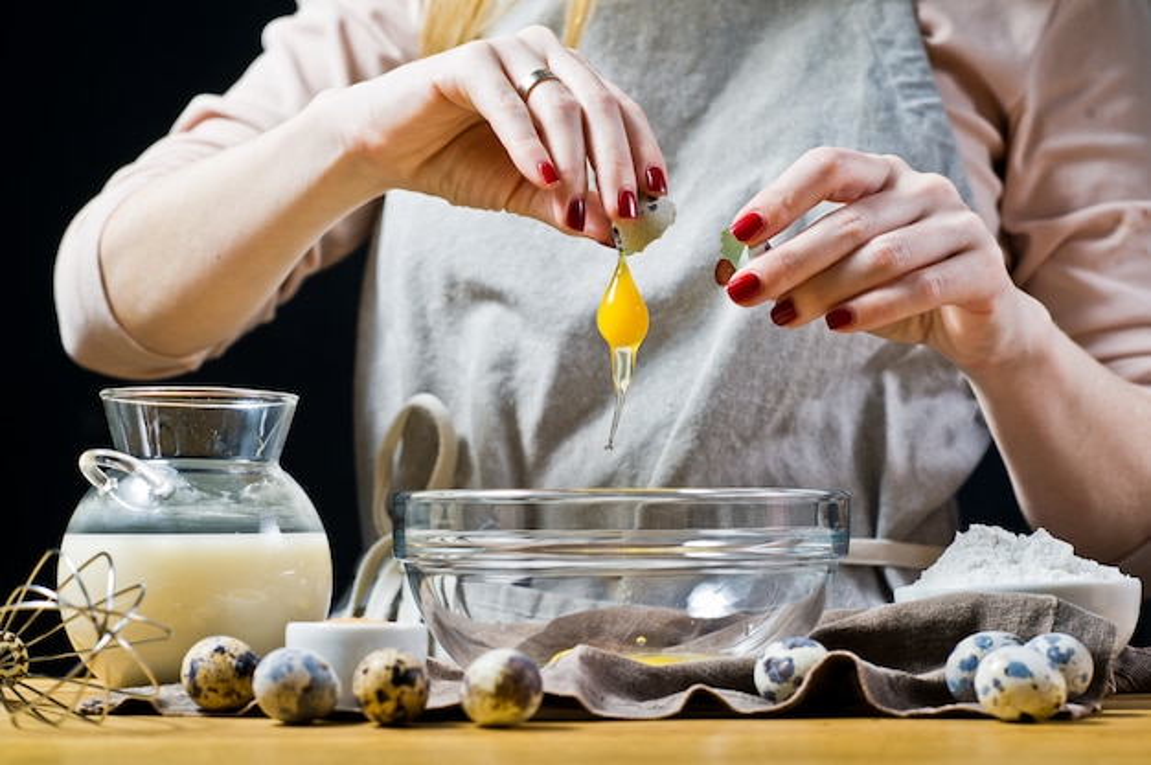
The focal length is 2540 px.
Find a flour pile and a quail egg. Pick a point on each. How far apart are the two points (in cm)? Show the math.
Flour pile: at (1010, 559), depth ≈ 103.2 cm
Quail egg: at (1019, 685), depth ≈ 86.4 cm
Gap in the image plane ≈ 4.0 cm
Depth gap = 103.2 - 86.4 = 16.8 cm
Total distance = sqrt(gap in the image plane^2 + depth gap^2) = sqrt(4.0^2 + 16.8^2) = 17.3 cm
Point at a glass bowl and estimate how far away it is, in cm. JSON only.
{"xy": [620, 569], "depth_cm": 94.1}
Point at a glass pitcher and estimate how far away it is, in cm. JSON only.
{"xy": [193, 526], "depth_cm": 97.0}
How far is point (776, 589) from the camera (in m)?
0.965
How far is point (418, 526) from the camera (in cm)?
96.8
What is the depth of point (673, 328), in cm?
137.9
